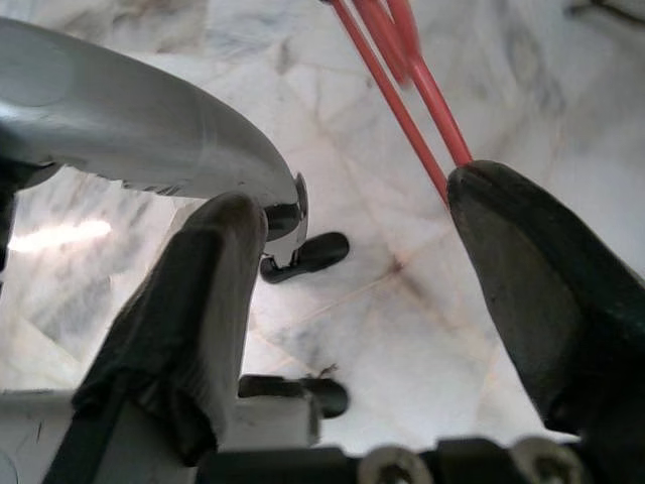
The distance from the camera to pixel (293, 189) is 42 cm.
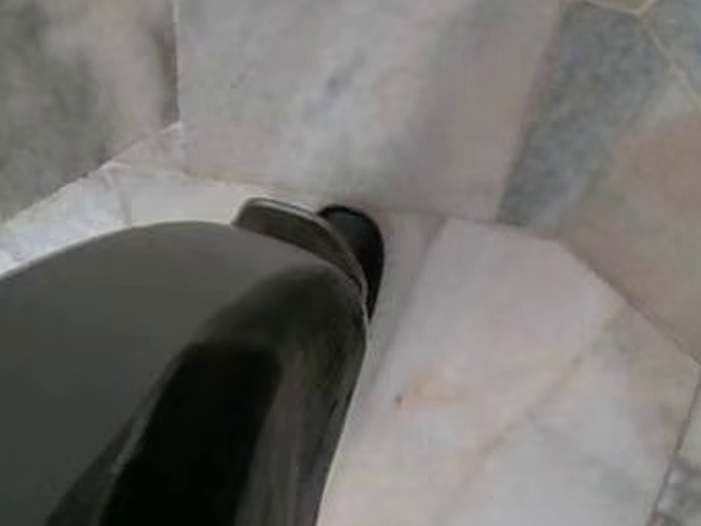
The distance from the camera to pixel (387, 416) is 64 cm.
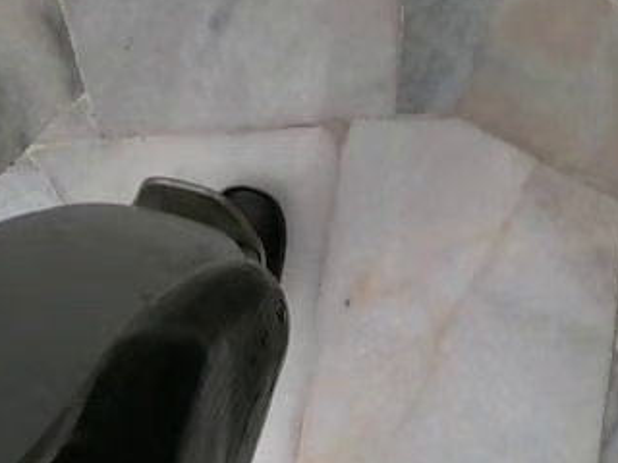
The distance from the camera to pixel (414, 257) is 63 cm.
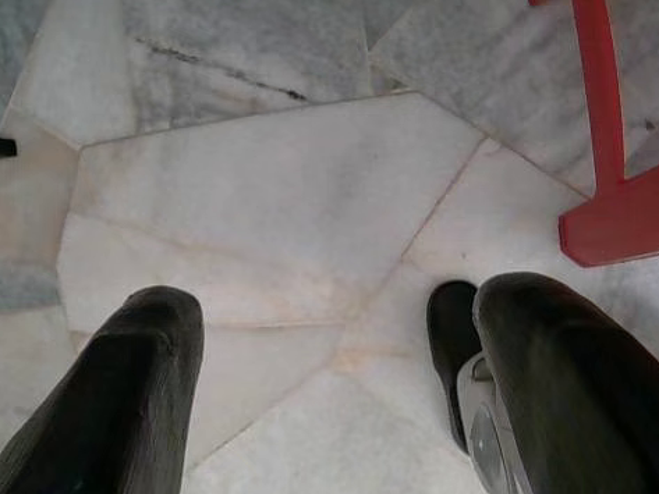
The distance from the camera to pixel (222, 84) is 68 cm.
